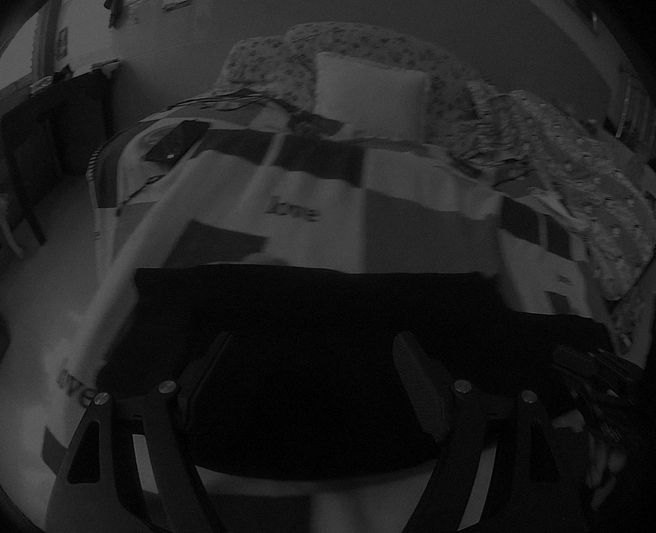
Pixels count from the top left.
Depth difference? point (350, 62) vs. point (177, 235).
About 426 millimeters
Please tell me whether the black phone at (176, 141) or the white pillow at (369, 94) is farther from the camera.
The white pillow
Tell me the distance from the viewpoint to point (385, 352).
About 150 millimeters
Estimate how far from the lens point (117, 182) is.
About 374 millimeters
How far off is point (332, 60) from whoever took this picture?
About 649 millimeters
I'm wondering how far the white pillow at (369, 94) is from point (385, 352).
About 793 millimeters
